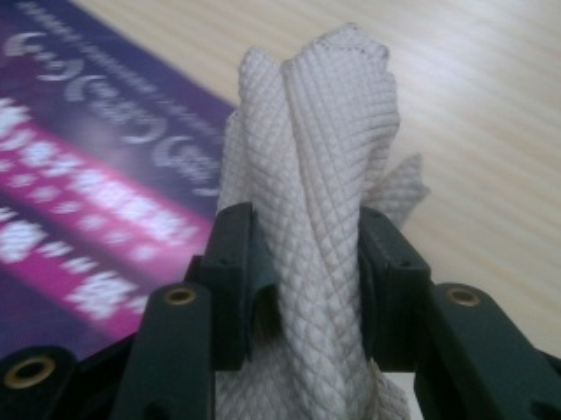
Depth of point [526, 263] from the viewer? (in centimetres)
13.7
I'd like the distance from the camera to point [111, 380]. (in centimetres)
6.0
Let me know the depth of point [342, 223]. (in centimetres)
8.2
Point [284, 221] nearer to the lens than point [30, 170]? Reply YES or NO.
YES
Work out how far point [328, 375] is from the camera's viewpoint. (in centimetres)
7.0
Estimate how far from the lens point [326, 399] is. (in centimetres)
6.8
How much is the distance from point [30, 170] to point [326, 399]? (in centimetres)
11.5
